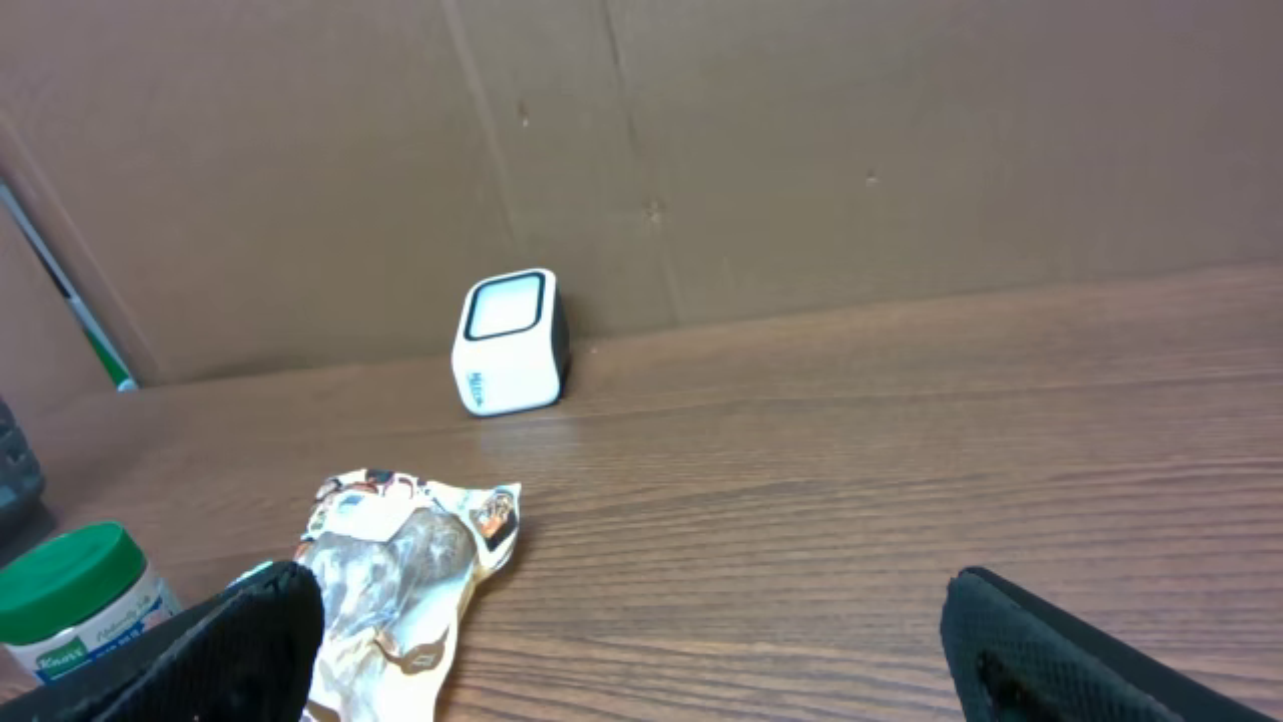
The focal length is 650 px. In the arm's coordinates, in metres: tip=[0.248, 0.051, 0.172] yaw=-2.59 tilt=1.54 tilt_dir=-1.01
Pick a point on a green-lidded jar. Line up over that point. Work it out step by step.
Green-lidded jar: pixel (87, 598)
Going straight down, the gripper lands: below the picture
Error right in the picture: about -0.315 m
Error up in the picture: about 0.169 m
Picture right, in the arm's axes = (cos(yaw), sin(yaw)) = (cos(-2.59), sin(-2.59)) = (-0.852, -0.524)
Picture up, in the arm's axes = (-sin(yaw), cos(yaw)) = (0.524, -0.852)
Move = error right * picture right + error up * picture up = -0.315 * (-0.852, -0.524) + 0.169 * (0.524, -0.852) = (0.357, 0.021) m
Goal = tip + move = (0.248, 0.051) + (0.357, 0.021) = (0.605, 0.072) m
Distance to move = sqrt(0.357^2 + 0.021^2) = 0.358 m
Lined up before the move (within 0.02 m)? 0.358 >= 0.02, so no
